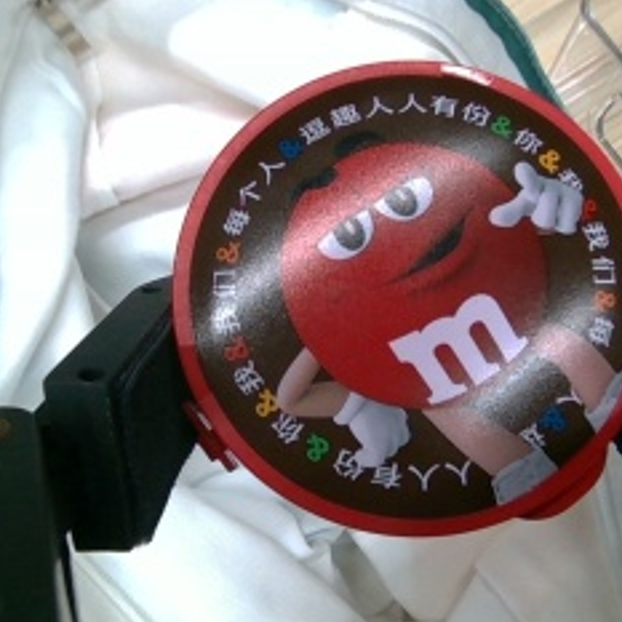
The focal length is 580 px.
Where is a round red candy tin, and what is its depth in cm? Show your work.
Position in the image: (412, 292)
Edge pixels: (395, 66), (431, 531)
Size in the image = sqrt((431 - 395)^2 + (531 - 66)^2) = 466 px
True size ≈ 6.7 cm
Distance = focal length * true size / size in the image = 580 * 6.7 / 466 = 8.3 cm
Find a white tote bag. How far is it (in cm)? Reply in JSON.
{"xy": [110, 81], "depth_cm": 27.0}
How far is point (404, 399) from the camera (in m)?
0.082
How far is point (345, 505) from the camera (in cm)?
8.0
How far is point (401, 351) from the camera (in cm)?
8.3
